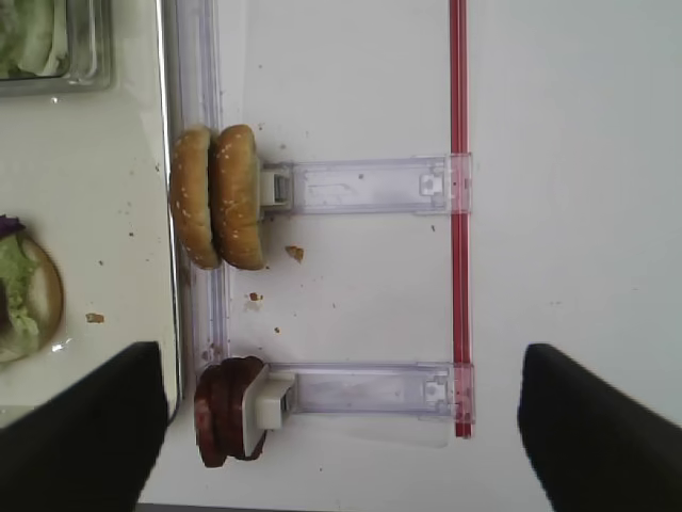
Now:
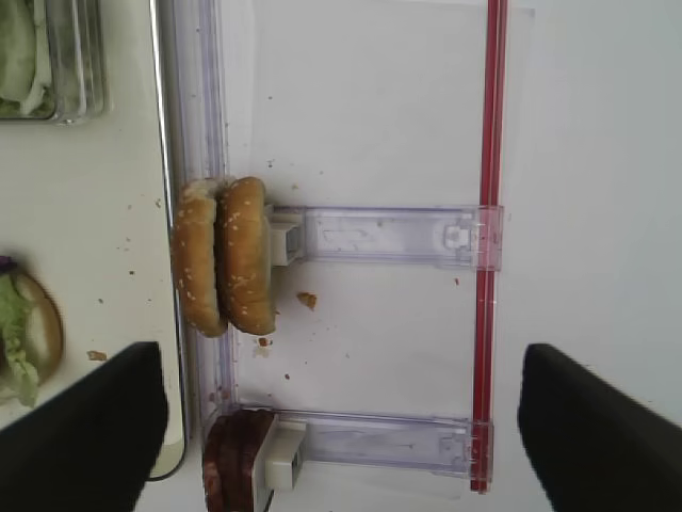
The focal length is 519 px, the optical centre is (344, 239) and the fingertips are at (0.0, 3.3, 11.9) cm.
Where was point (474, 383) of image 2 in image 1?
[453, 326]
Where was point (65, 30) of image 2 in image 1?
[81, 7]
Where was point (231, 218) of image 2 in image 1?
[224, 149]
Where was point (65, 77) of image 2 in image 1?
[79, 50]
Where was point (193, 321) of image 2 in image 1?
[187, 245]
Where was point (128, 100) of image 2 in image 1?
[133, 76]
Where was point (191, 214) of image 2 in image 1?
[187, 140]
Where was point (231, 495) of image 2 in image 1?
[222, 431]
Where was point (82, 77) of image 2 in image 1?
[94, 49]
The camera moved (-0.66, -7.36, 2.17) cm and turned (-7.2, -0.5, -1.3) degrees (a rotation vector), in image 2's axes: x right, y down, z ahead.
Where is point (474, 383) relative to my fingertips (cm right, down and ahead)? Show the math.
Match in image 1: (453, 326)
Lens distortion: small
Corrected for the turn = (453, 326) rotated by (7.2, 0.5, 1.3) degrees = (455, 263)
Parallax in y = 263 - 383 = -120 px
Pixels from centre = 263 - 239 = 24 px
Depth = (focal length * move down - pixels from centre * move ahead) / parallax = (519 * (-7.36) - 24 * 2.17) / (-120) = (-3819.84 - 52.08) / (-120) = -3871.92 / (-120) = 32.3 cm
Right of the camera = (x - centre x) * depth / focal length = (474 - 344) * 32.3 / 519 = 8.1 cm
Down from the camera = (y - centre y) * depth / focal length = (383 - 239) * 32.3 / 519 = 9.0 cm
From the fingertips = (right, down, depth) - fingertips = (8.1, 9.0, 32.3) - (0.0, 3.3, 11.9) = (8.1, 5.7, 20.4) cm
Is that point where the fingertips would close? no
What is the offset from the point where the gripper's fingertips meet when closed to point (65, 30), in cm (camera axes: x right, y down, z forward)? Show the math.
Match in image 1: (81, 7)
Lens distortion: small
Corrected for the turn = (81, 7) rotated by (7.2, 0.5, 1.3) degrees = (75, -82)
Parallax in y = -82 - 30 = -112 px
Pixels from centre = -82 - 239 = -321 px
Depth = (focal length * move down - pixels from centre * move ahead) / parallax = (519 * (-7.36) - (-321) * 2.17) / (-112) = (-3819.84 - (-696.57)) / (-112) = -3123.27 / (-112) = 27.9 cm
Right of the camera ≈ -14.8 cm
Down from the camera ≈ -11.1 cm
From the fingertips = (right, down, depth) - fingertips = (-14.8, -11.1, 27.9) - (0.0, 3.3, 11.9) = (-14.8, -14.4, 16.0) cm
Is that point where the fingertips would close? no
